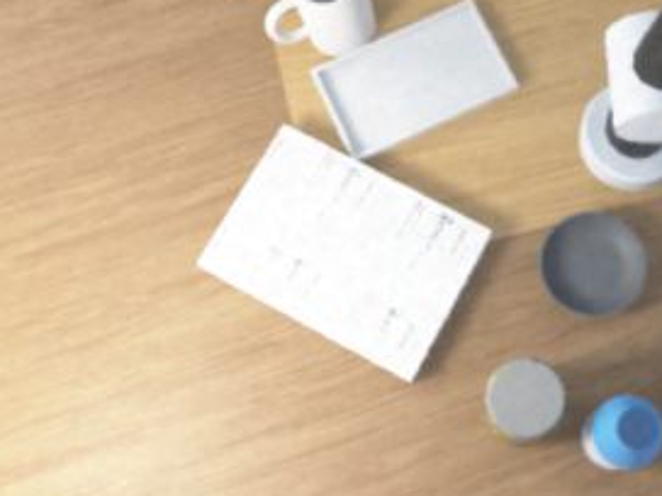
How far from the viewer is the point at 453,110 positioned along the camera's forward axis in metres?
0.955

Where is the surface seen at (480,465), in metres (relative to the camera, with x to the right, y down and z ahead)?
(0.136, 0.196, 0.888)

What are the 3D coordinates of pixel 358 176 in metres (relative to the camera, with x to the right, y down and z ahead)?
(0.028, -0.070, 0.943)

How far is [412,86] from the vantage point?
38.51 inches

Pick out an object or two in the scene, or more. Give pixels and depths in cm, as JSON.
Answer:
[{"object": "book", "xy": [346, 251], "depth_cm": 92.8}]

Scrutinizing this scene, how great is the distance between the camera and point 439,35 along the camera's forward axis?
3.236 feet

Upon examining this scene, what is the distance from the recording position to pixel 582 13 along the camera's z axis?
0.971 meters

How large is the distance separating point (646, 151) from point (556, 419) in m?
0.275

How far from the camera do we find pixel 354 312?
35.98 inches

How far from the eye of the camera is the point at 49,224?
1.008 m

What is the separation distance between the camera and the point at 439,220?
0.921m

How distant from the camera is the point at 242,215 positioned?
3.126 ft

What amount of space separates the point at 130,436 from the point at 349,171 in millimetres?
317
